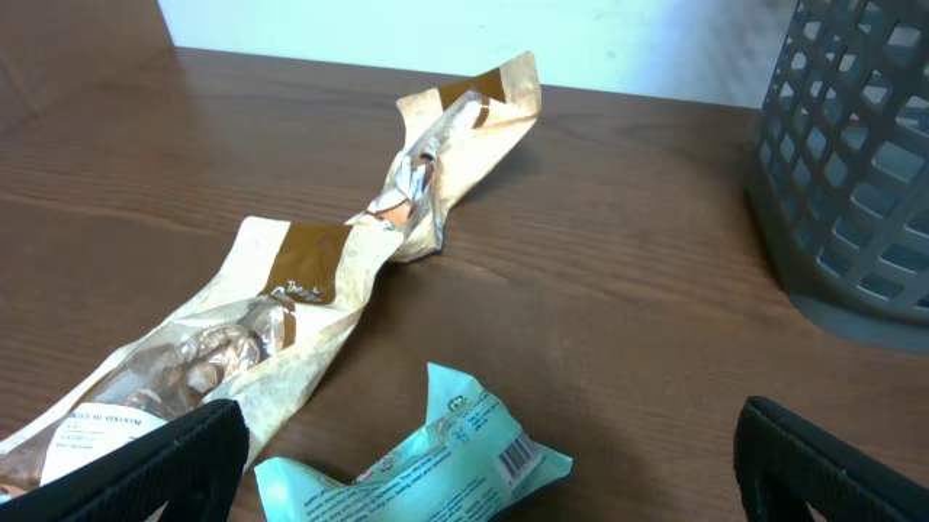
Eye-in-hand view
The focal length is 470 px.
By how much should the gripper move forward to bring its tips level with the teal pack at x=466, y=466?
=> About 0.063m
